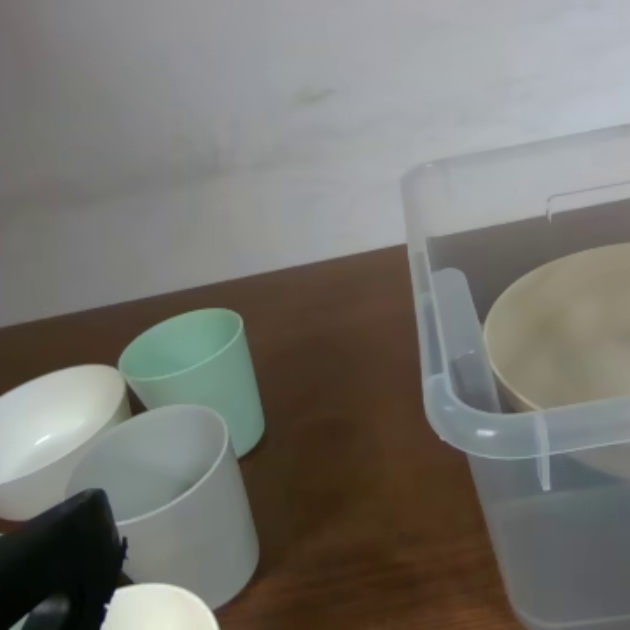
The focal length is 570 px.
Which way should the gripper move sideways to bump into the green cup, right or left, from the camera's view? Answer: left
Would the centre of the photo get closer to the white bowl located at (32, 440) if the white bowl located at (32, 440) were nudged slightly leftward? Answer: no
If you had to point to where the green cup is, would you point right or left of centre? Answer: left
